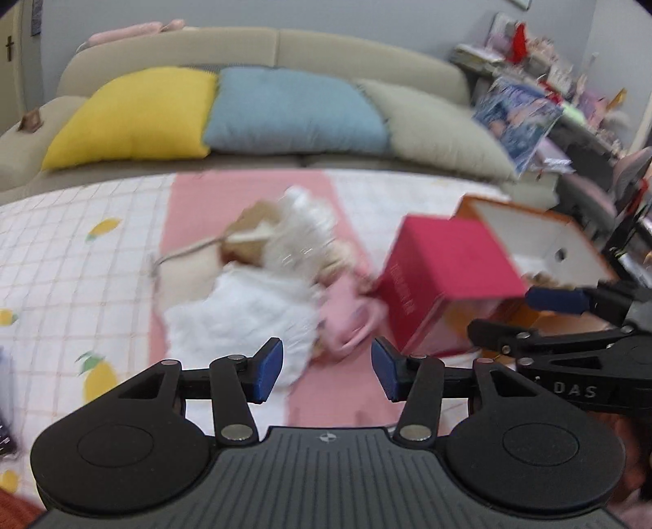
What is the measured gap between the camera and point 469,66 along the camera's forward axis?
1.180 m

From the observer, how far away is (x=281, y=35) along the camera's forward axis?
38.18 inches

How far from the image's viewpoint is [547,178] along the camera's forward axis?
0.898m

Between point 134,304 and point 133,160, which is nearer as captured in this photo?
point 134,304

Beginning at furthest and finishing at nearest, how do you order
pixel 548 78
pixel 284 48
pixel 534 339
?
pixel 548 78 > pixel 284 48 > pixel 534 339

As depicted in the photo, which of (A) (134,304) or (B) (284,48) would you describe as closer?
(A) (134,304)

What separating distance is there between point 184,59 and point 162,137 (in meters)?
0.737

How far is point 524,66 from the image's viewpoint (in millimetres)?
1158

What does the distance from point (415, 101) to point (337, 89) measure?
24.0 cm

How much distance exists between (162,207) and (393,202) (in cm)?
41.2

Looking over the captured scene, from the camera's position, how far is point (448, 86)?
48.22 inches

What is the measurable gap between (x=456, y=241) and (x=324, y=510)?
11.93 inches

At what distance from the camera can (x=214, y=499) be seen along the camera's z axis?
0.038m

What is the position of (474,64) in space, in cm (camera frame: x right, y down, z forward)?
(74.6, -105.9, 114.9)

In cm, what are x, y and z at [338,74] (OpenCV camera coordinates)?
(4.2, -83.4, 108.5)

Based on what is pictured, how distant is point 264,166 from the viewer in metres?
0.602

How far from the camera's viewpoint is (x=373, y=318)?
29.7 centimetres

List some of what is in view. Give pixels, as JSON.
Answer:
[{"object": "checked mat", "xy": [61, 252]}]
